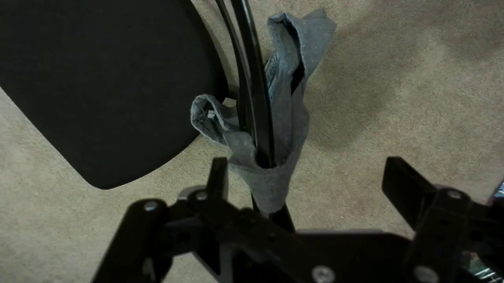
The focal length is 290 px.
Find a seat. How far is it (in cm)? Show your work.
Location: (106, 86)
Edge pixels: (6, 94), (232, 94)
Apparent size = 232 - 6 = 226 px
Real size ≈ 46.0 cm
Depth = focal length * real size / apparent size = 290 * 46.0 / 226 = 59.0 cm
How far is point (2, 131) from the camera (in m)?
1.23
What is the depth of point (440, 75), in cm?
97.8
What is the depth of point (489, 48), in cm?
93.0
